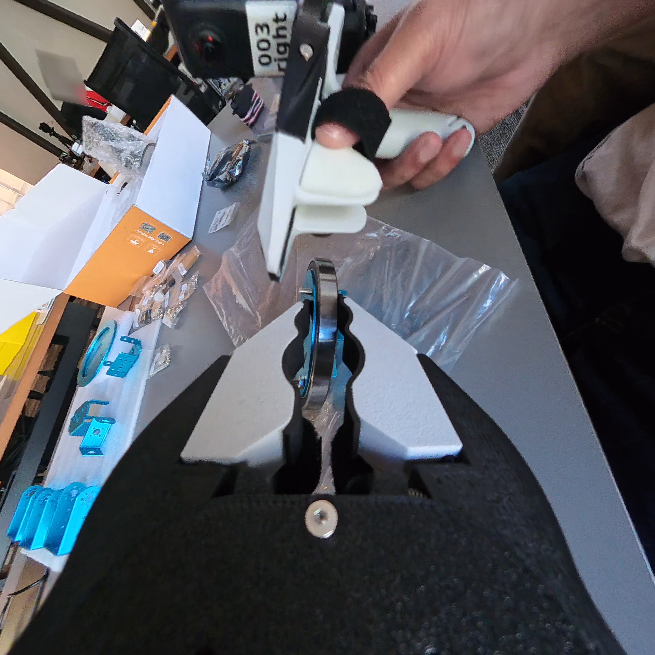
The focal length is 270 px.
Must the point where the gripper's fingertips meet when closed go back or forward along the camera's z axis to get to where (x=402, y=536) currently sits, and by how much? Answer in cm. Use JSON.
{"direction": "back", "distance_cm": 10.5}

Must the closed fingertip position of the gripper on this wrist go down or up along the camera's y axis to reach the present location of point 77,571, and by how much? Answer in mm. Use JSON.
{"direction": "down", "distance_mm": 56}

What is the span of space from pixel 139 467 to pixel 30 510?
22.32 inches

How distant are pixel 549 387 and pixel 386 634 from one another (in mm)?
132

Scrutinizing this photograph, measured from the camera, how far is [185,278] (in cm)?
41.6

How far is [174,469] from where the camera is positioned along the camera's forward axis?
0.06 metres

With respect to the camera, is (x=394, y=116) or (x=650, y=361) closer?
(x=394, y=116)

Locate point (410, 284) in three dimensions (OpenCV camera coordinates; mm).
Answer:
(57, -30, 189)

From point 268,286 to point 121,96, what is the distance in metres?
2.39

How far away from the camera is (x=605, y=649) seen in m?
0.04

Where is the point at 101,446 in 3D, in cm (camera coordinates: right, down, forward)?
(-31.4, 16.4, 38.1)

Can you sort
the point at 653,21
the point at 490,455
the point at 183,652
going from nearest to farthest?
1. the point at 183,652
2. the point at 490,455
3. the point at 653,21

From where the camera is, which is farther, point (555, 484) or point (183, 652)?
point (555, 484)

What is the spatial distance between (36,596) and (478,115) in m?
0.70

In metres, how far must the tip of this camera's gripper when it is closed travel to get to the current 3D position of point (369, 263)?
0.08

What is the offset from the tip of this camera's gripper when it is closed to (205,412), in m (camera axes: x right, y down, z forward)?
(-0.033, 0.037, -0.079)

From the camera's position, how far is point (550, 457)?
0.393 ft

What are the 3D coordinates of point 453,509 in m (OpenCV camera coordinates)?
(0.024, 0.034, 0.052)

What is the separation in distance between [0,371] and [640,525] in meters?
1.96

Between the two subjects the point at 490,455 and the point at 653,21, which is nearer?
the point at 490,455

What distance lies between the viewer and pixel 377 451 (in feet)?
0.23

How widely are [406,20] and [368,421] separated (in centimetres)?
18.0

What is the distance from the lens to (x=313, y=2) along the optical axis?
135 mm

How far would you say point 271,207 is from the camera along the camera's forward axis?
0.451 ft

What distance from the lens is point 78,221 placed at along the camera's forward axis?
67.8 cm

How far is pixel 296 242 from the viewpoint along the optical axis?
28.0cm

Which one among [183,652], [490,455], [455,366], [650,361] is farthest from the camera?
[650,361]
